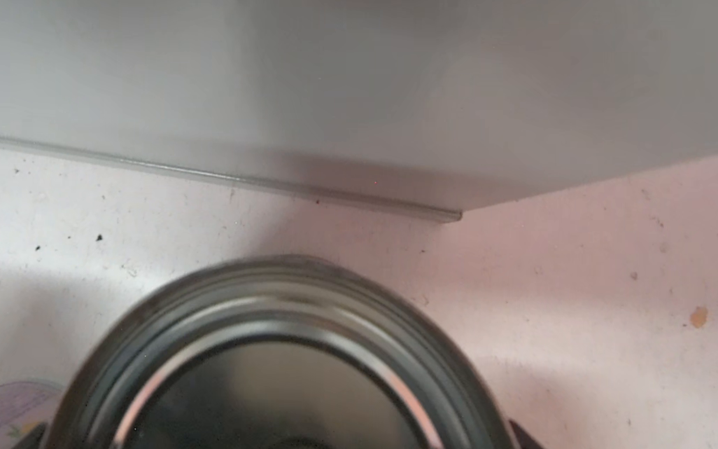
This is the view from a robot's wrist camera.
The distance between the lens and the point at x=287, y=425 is 86 mm.
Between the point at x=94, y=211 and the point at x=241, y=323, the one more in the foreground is the point at x=241, y=323.
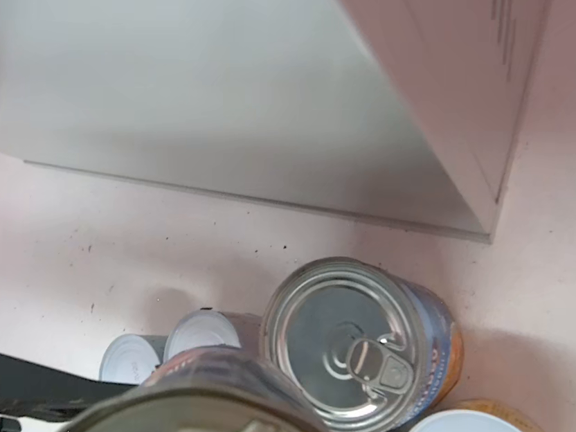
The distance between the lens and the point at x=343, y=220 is 372 mm.
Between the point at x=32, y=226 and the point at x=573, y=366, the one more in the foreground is the point at x=573, y=366.
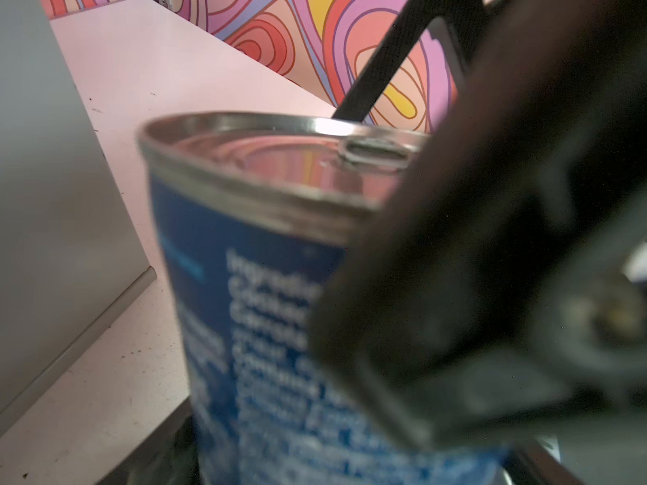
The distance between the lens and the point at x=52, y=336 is 195 mm.
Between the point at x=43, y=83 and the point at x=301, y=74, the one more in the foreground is the point at x=43, y=83.
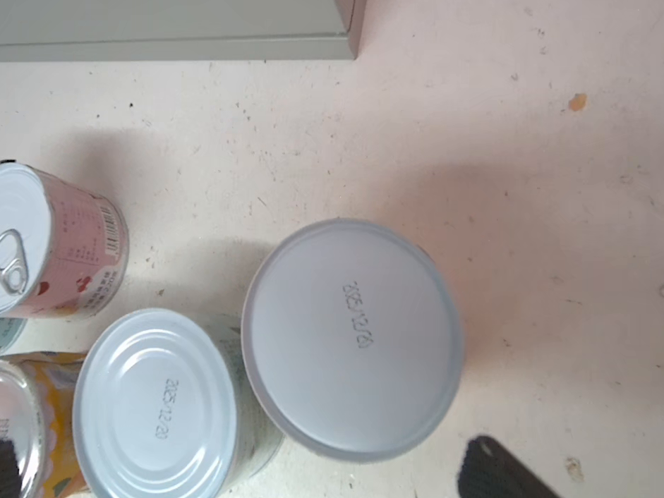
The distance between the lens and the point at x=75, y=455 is 193 mm.
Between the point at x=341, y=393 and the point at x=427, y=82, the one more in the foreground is the point at x=341, y=393.
